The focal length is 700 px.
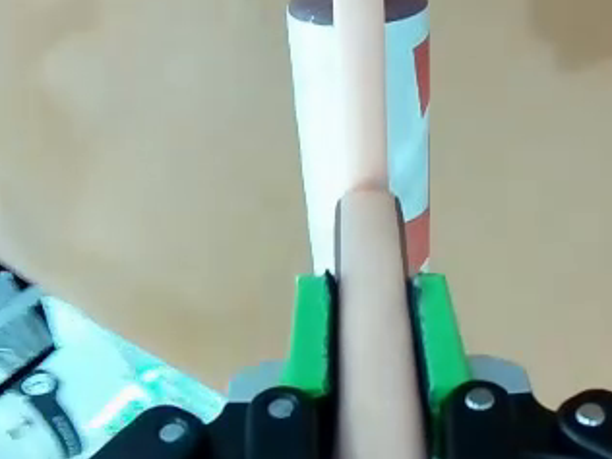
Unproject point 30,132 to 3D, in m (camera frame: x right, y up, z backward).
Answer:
(-0.266, 0.087, -0.636)

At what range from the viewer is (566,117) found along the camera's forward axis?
1.012 feet

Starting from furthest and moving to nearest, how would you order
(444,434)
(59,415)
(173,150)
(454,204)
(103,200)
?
(59,415)
(103,200)
(173,150)
(454,204)
(444,434)

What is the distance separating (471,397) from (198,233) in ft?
1.413

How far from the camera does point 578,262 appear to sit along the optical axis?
339 millimetres

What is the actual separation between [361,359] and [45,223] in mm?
632

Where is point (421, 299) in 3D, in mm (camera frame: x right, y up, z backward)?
(23, -14, -140)

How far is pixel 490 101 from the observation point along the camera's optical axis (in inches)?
12.99

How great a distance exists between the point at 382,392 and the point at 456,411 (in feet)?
0.054

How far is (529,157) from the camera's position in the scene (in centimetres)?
33.0

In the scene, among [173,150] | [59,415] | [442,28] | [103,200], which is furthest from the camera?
[59,415]

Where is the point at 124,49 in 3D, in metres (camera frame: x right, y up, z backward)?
(-0.134, 0.128, -0.491)

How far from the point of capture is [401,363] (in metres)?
0.127

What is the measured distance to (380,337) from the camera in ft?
0.432

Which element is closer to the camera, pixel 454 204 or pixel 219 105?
pixel 454 204

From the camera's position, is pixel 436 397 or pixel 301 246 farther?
pixel 301 246

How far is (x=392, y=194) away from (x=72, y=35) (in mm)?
435

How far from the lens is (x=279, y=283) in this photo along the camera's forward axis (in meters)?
0.493

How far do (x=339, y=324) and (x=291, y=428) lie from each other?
3.5 centimetres

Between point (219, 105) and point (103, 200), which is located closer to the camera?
point (219, 105)

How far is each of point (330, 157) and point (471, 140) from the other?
0.618 ft

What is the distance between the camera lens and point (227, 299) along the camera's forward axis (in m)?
0.543

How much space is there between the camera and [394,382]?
12.3cm
